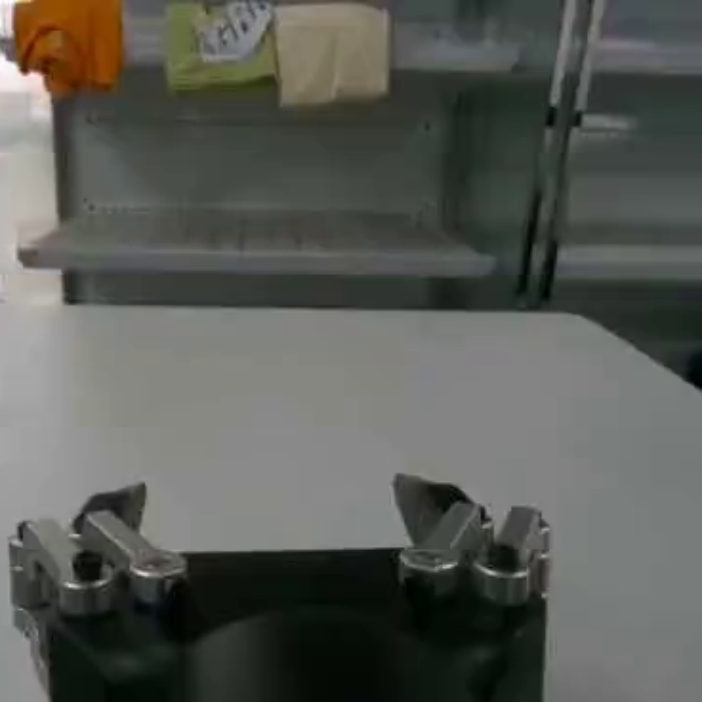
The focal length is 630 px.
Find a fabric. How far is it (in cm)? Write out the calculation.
Pixel: (334, 46)
Endpoints: (277, 55), (388, 55)
Size in pixels = 388 - 277 = 111 px
Physical size ~ 18.8 cm
Depth = focal length * physical size / size in pixels = 630 * 18.8 / 111 = 106.7 cm
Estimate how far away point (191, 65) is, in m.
1.06
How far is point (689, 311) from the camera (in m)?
1.58
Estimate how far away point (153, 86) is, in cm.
142.7
